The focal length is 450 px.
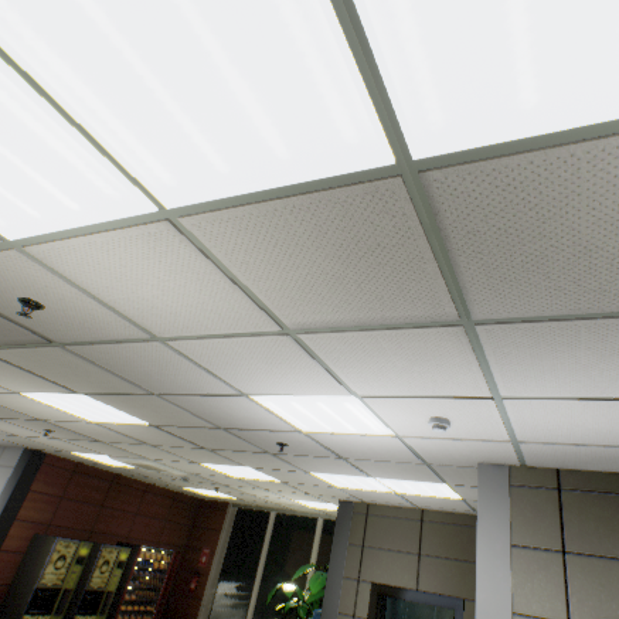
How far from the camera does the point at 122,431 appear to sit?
20.5ft

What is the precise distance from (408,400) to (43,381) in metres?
3.55

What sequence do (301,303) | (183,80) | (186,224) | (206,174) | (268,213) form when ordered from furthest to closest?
1. (301,303)
2. (186,224)
3. (268,213)
4. (206,174)
5. (183,80)

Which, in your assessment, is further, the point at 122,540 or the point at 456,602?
the point at 122,540

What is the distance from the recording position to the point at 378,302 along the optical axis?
212 centimetres

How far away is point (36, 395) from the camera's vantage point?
5302 mm

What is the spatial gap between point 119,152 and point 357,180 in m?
0.82

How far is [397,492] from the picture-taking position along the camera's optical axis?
21.9ft

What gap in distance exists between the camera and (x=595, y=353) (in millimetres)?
2107

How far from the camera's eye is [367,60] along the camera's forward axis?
3.70 ft

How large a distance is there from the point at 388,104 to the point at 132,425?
549 cm

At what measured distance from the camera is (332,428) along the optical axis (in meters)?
4.25

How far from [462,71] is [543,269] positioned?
0.90m

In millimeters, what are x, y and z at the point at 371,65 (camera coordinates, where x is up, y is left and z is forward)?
(631, -164, 1137)

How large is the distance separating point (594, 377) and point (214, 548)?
39.6ft

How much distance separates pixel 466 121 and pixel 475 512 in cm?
730

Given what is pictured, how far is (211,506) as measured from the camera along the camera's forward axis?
1289cm

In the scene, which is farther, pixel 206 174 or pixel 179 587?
pixel 179 587

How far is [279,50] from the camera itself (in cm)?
115

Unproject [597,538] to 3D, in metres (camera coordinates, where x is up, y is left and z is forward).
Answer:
(-1.93, -2.42, 3.62)

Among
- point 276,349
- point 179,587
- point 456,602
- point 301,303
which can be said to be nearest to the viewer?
point 301,303

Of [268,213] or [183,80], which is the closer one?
[183,80]

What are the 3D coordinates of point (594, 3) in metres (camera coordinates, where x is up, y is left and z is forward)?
(0.65, -0.61, 0.87)
